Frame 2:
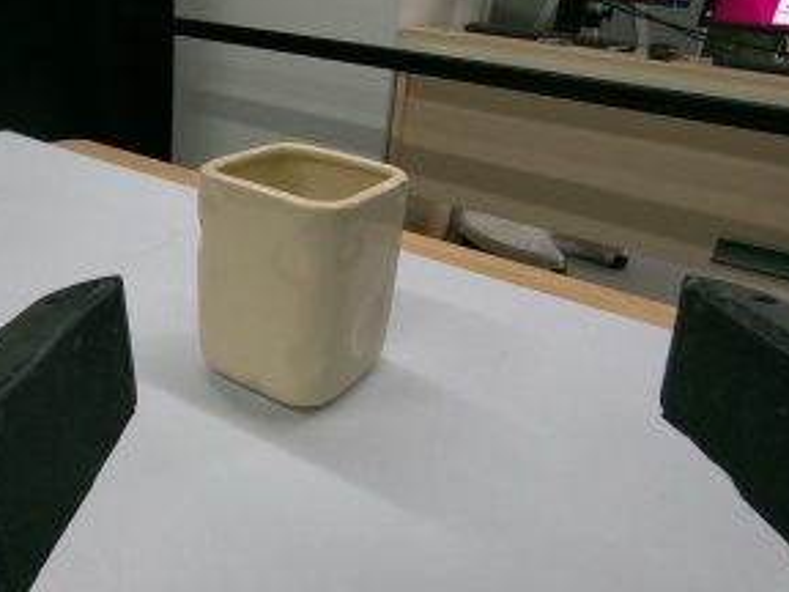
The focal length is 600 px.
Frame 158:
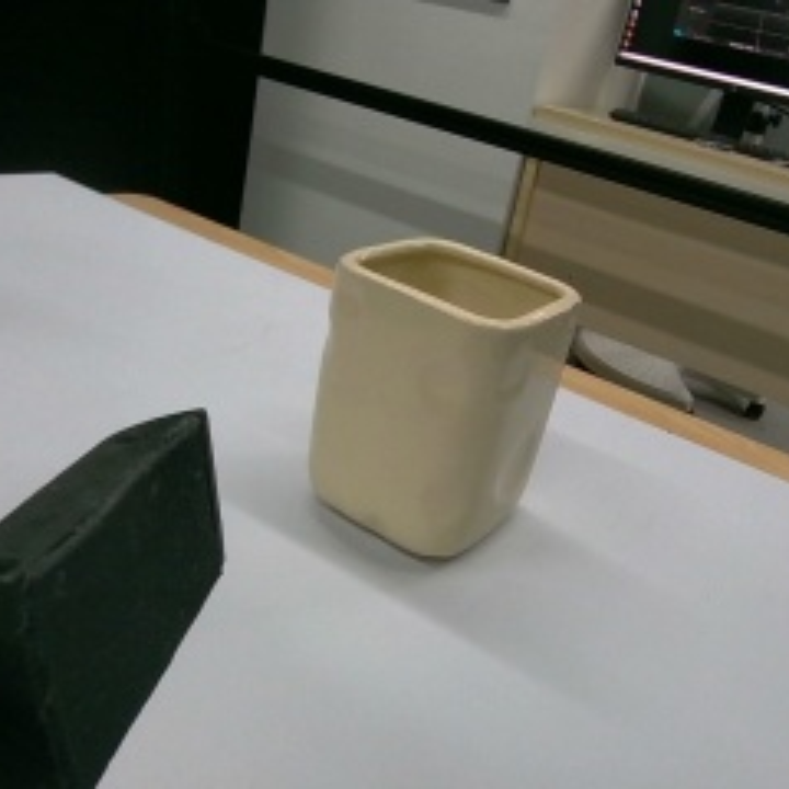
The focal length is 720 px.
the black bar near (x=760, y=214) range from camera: 104.0 centimetres
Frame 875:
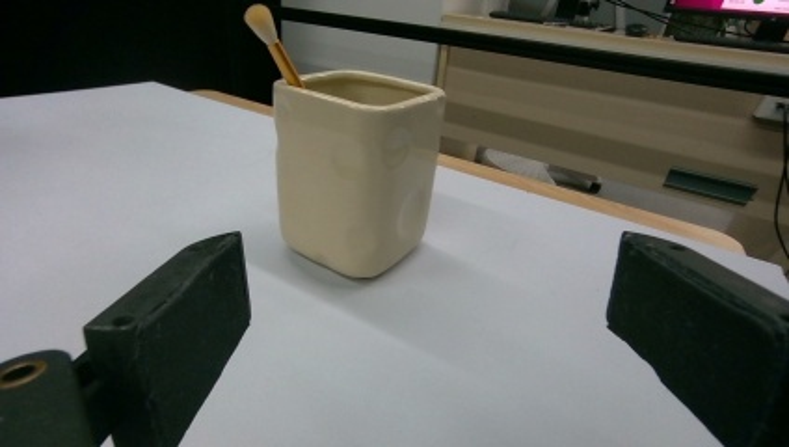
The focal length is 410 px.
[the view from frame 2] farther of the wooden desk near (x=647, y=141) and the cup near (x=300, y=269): the wooden desk
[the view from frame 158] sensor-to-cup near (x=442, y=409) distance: 25.2 centimetres
